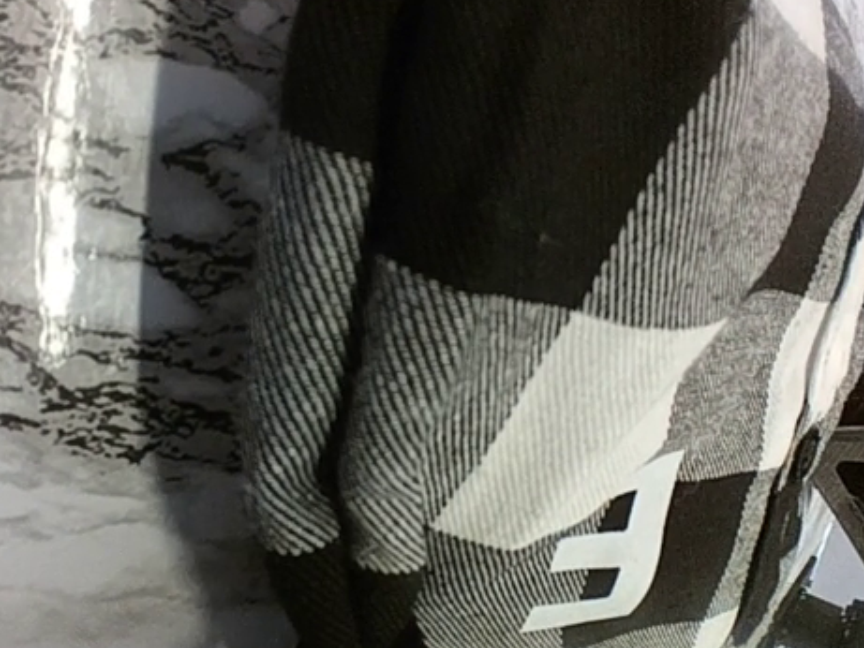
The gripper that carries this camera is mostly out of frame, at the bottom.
What's the depth of the cloth near <484, 154> in this frame?
approx. 5.2 cm
The cloth near <484, 154> — how much sideways and how much up or down to line up?
right 1.0 cm and up 7.6 cm
